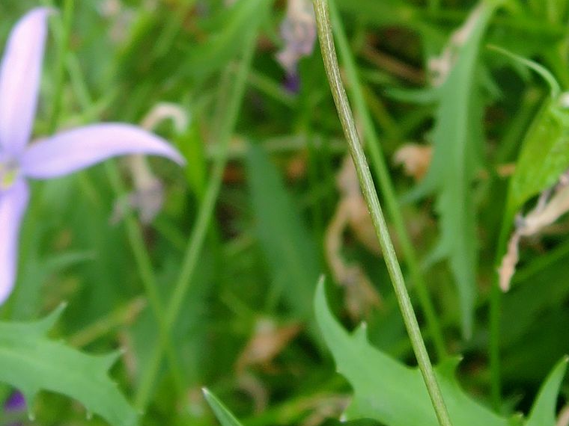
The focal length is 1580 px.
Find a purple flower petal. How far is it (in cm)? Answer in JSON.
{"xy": [91, 149], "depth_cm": 15.1}
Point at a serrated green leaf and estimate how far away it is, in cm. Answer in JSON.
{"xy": [460, 164], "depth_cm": 15.6}
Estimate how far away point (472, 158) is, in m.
0.156
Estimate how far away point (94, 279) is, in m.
0.194
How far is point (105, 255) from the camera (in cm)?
19.2
